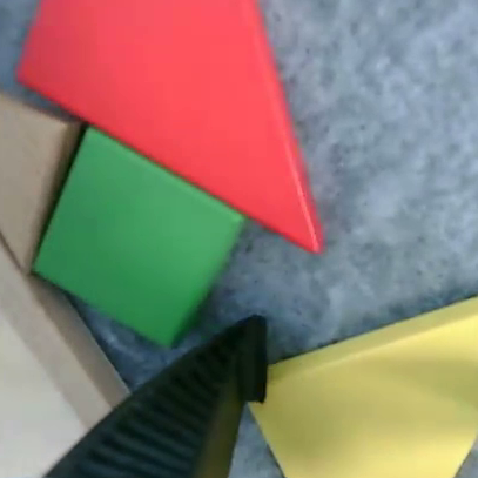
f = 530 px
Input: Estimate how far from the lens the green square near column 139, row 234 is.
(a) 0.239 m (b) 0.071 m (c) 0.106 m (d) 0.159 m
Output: c
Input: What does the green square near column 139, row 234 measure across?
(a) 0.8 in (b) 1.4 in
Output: b
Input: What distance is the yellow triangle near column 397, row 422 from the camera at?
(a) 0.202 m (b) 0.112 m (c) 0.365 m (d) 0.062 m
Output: b
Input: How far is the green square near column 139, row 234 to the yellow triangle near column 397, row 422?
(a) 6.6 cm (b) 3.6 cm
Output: a
